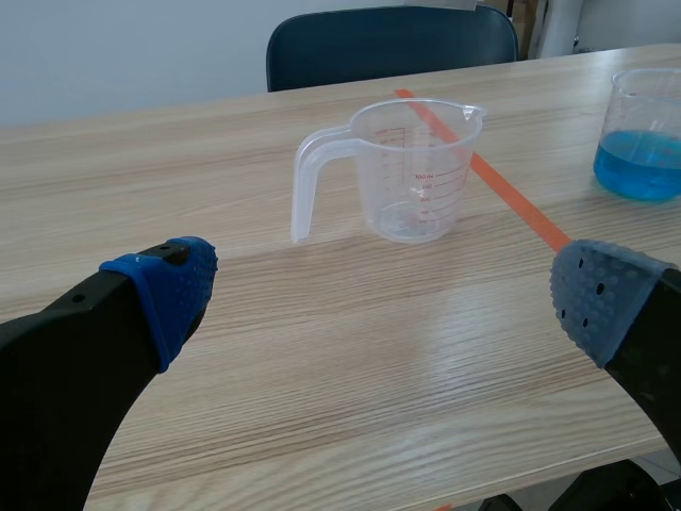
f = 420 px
The actual distance between pixel (365,221) and pixel (318,89) is close to 36.4 cm.
The straight-line distance between pixel (369,459) and pixel (561,148) is 39.4 cm.
From the viewpoint of this photo, pixel (561,148) is 44.6 cm away.
Between pixel (465,478) and pixel (365,221), the more distant from the lens is pixel (365,221).
Of the pair pixel (354,179) and pixel (369,459), the one farther out is pixel (354,179).
The vector from pixel (355,303) to pixel (465,478) has a length of 12.7 cm.
Seen from the camera, pixel (318,89) lies at a depth of 63.6 cm.
